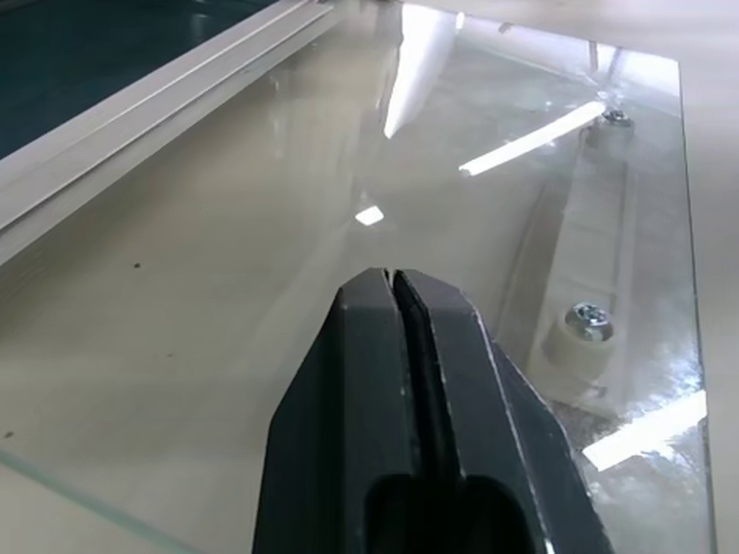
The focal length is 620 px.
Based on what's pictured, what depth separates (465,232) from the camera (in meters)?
0.20

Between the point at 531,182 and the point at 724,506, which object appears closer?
the point at 724,506

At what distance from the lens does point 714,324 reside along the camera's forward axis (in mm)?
177

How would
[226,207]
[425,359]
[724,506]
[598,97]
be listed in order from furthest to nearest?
1. [598,97]
2. [226,207]
3. [724,506]
4. [425,359]

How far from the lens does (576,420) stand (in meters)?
0.15

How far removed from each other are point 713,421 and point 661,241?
0.243 feet

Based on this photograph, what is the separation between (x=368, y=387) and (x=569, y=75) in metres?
0.27

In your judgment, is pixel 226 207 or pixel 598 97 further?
pixel 598 97

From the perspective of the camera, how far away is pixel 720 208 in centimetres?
23.0

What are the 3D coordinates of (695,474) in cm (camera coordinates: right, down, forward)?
(7.2, 4.4, 14.0)

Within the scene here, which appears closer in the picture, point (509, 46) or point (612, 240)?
point (612, 240)

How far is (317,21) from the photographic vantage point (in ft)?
0.94

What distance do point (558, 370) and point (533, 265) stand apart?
0.142ft

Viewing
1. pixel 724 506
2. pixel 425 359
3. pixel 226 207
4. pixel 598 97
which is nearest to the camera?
pixel 425 359

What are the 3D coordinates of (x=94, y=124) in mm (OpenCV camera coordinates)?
(-78, -43, 171)

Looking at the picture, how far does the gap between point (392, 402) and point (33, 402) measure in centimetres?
10.3

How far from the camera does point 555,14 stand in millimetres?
402

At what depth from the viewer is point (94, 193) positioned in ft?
0.53

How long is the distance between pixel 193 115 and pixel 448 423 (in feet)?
0.56

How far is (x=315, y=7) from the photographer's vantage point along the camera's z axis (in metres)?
0.28

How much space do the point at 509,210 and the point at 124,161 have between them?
0.12 metres

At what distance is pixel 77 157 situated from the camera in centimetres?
16.0

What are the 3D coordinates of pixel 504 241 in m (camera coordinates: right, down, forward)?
(0.043, -0.011, 0.197)
